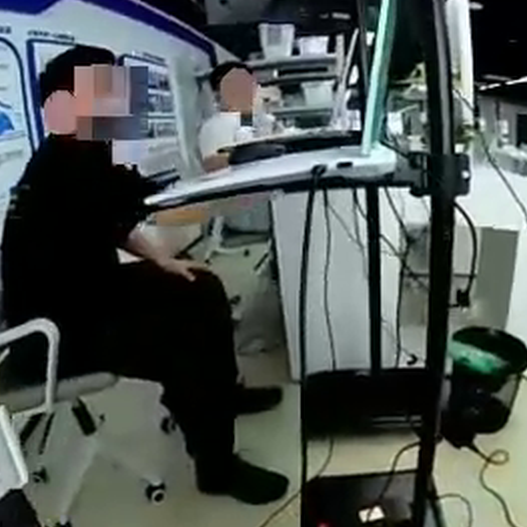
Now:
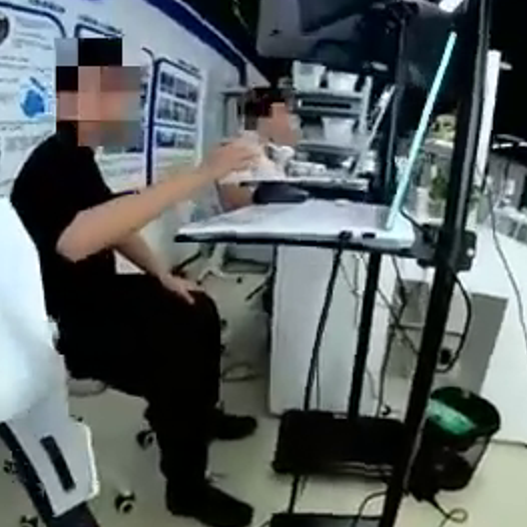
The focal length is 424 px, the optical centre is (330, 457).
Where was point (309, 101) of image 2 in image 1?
[284, 69]
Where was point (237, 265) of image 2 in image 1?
[238, 237]
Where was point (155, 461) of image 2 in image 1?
[180, 445]
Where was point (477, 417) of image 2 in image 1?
[506, 355]
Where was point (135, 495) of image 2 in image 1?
[165, 483]
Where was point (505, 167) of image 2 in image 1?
[496, 107]
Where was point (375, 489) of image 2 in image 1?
[408, 442]
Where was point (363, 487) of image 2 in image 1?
[395, 441]
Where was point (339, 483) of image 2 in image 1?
[370, 441]
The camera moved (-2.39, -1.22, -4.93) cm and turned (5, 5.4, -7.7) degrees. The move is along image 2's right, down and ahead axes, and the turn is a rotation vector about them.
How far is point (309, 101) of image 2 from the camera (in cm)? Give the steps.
In image 1: (284, 69)
Lens distortion: too large to triangulate
Depth by eye ~ 301.4 cm
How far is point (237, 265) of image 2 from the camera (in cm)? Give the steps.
In image 1: (238, 237)
Lens distortion: too large to triangulate
Depth by eye ~ 182.1 cm
